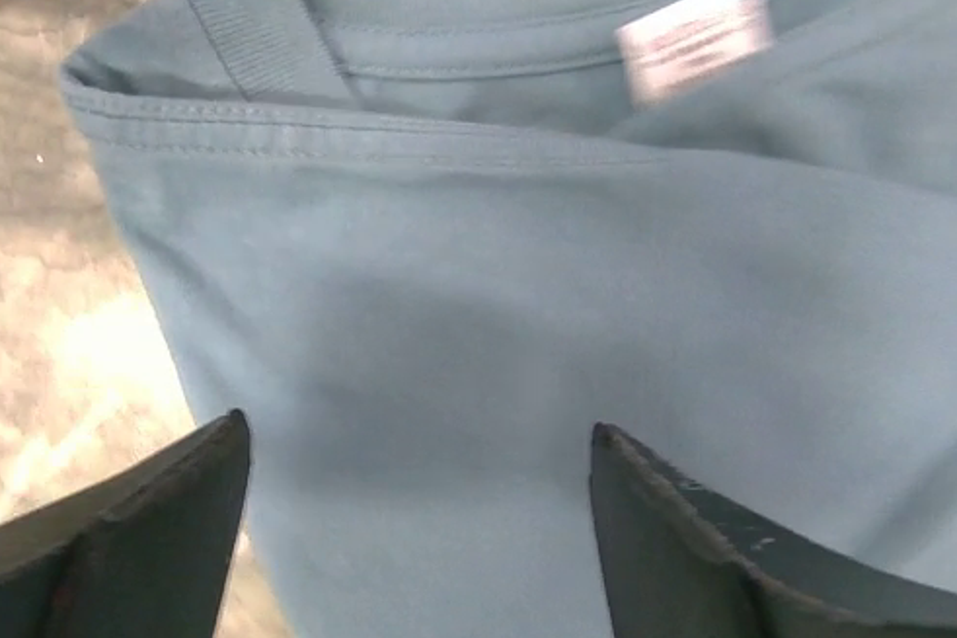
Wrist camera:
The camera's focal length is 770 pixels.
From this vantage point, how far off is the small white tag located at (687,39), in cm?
About 15.6cm
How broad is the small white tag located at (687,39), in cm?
About 1.6cm
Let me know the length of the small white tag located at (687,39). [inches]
About 1.2in
